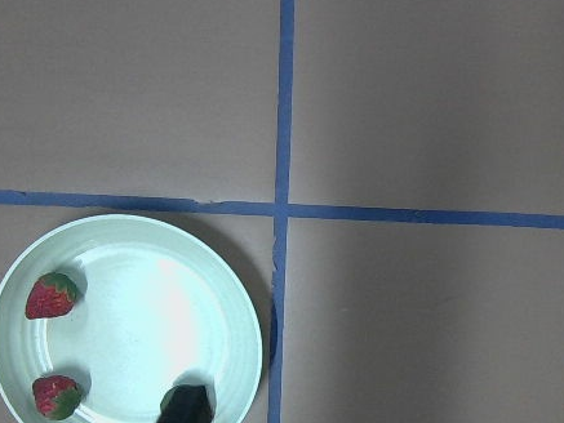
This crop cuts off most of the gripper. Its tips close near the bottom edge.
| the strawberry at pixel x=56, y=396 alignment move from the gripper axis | Left by 225 mm, down by 117 mm |
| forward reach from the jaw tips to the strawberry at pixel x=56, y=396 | 251 mm |
